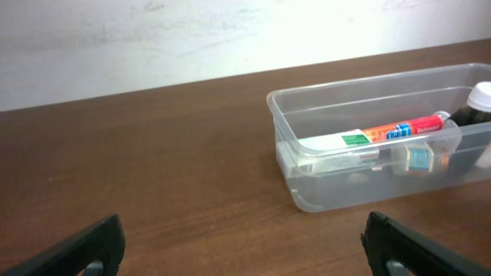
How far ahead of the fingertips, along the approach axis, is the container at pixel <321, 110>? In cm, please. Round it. 24
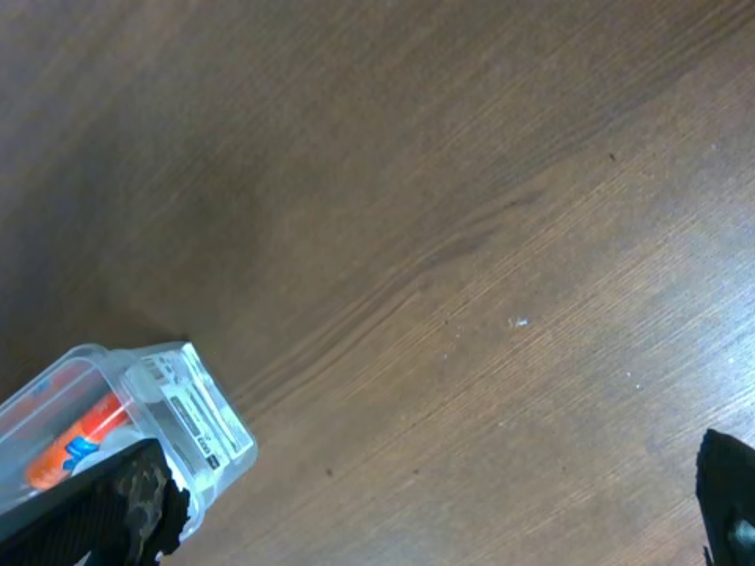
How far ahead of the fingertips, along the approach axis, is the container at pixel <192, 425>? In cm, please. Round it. 20
